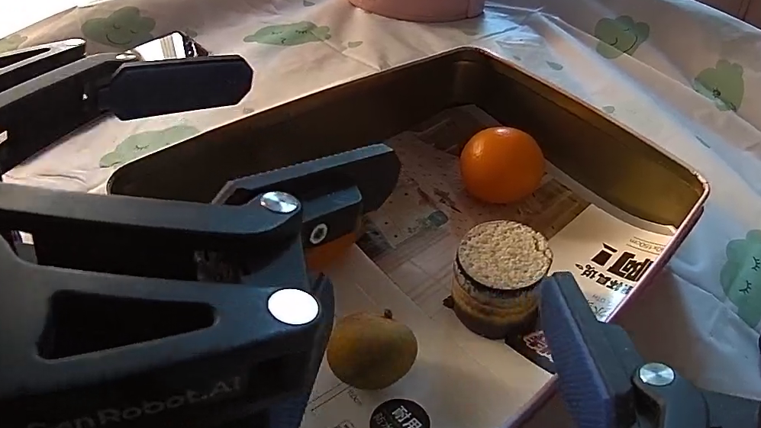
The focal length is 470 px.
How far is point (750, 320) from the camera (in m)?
0.171
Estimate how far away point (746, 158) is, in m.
0.274
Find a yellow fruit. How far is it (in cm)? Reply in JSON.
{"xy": [372, 352], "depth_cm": 13.3}
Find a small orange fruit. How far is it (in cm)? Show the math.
Position in the image: (503, 159)
Edge pixels: (459, 165), (544, 165)
Span in pixels = 544 - 459 = 85 px
True span ≈ 3.9 cm
Distance from the camera = focal length × true span / span in pixels = 470 × 3.9 / 85 = 21.6 cm
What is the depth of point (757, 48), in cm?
32.1
